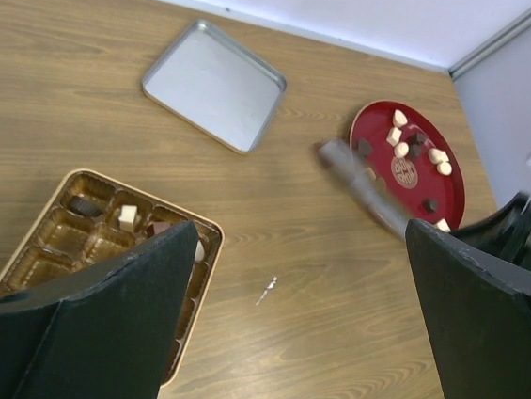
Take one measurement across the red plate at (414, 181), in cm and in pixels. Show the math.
Actual size ~ 29.9 cm
Edge pixels: (366, 105), (461, 220)
Size in the image = sqrt((461 - 366)**2 + (220 - 105)**2) = 149 px
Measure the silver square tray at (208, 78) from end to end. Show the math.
Actual size ~ 19.0 cm
Edge pixels: (165, 51), (271, 117)
Size in the image = sqrt((271 - 165)**2 + (117 - 51)**2) = 125 px
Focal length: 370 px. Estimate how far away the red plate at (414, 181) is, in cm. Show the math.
Distance from the camera = focal length * actual size / size in the image = 370 * 29.9 / 149 = 74.2 cm
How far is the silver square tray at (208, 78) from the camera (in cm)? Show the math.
Distance from the camera = focal length * actual size / size in the image = 370 * 19.0 / 125 = 56.2 cm
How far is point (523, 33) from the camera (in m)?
0.869
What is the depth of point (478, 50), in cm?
94.6
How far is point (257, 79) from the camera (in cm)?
62.9
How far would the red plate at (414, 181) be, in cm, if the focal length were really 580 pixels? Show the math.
Distance from the camera = focal length * actual size / size in the image = 580 * 29.9 / 149 = 116.4 cm
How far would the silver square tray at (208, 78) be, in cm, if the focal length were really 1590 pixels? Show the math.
Distance from the camera = focal length * actual size / size in the image = 1590 * 19.0 / 125 = 241.7 cm
